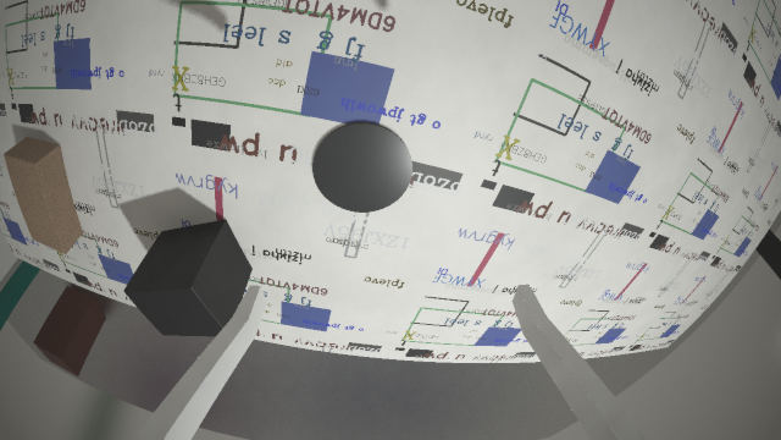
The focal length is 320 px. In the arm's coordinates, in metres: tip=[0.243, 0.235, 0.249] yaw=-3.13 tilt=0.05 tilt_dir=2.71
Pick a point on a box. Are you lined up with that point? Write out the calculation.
Box: at (190, 280)
Spot straight below the gripper: (379, 131)
Offset right in the picture ≈ -0.163 m
Offset up in the picture ≈ -0.085 m
Picture right, in the arm's axes = (cos(yaw), sin(yaw)) = (cos(-3.13), sin(-3.13)) = (-1.000, -0.012)
Picture up, in the arm's axes = (-sin(yaw), cos(yaw)) = (0.012, -1.000)
Move = offset right * picture right + offset up * picture up = -0.163 * (-1.000, -0.012) + (-0.085) * (0.012, -1.000) = (0.162, 0.087) m
Target = tip + move = (0.243, 0.235) + (0.162, 0.087) = (0.405, 0.322) m
Length of the move = sqrt(0.162^2 + 0.087^2) = 0.184 m
Lined up (within 0.02 m)? 0.184 >= 0.02, so no
